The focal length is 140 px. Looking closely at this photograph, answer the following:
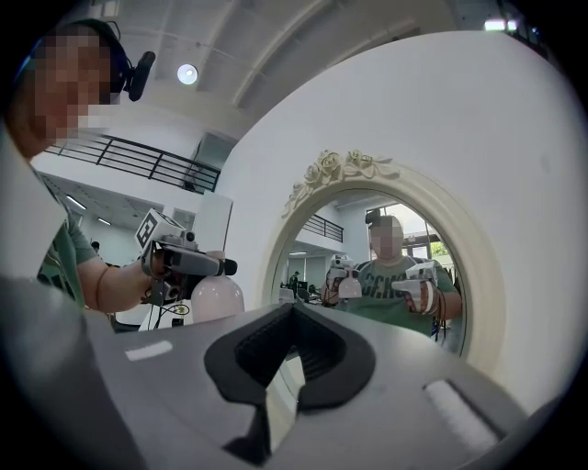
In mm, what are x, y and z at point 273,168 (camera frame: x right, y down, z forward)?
(-90, -305, 596)

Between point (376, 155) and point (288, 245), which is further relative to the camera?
point (288, 245)

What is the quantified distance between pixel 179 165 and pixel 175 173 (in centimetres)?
22.3

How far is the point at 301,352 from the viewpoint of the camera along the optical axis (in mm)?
87

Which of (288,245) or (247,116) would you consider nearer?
(288,245)

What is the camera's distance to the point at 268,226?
19.77 inches

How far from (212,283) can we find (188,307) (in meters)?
1.031

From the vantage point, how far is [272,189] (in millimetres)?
547

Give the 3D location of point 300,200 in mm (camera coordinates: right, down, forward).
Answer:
(20, -90, 356)

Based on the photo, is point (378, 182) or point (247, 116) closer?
point (378, 182)

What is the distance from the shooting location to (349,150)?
0.272 metres

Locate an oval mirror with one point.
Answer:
(477, 266)

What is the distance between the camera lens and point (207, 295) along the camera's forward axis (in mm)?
152

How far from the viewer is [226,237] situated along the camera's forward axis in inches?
42.71

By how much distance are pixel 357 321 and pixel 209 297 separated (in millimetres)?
167

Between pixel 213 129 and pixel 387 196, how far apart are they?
5.080m

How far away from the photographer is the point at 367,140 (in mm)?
240

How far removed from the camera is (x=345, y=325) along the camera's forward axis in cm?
6.9
